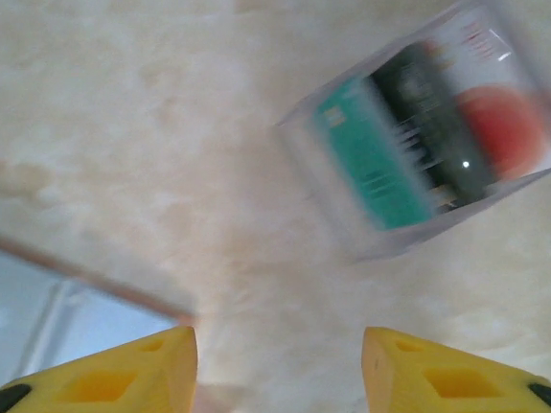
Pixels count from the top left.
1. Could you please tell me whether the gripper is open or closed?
The gripper is open.
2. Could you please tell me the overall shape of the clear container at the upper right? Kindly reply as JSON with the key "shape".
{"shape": "rectangular"}
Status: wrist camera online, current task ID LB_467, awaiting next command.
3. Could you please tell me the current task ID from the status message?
The current task ID is LB_467.
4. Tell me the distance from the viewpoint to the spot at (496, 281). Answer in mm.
Approximately 257 millimeters
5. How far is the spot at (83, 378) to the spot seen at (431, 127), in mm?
Approximately 192 millimeters
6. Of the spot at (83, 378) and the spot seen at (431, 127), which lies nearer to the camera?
The spot at (83, 378)
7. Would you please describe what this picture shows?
A blurry view past two yellow gripper fingers shows a mottled beige surface with a clear container holding green, black, and red-and-white items at the upper right, and a pale, brown-edged object at the lower left.
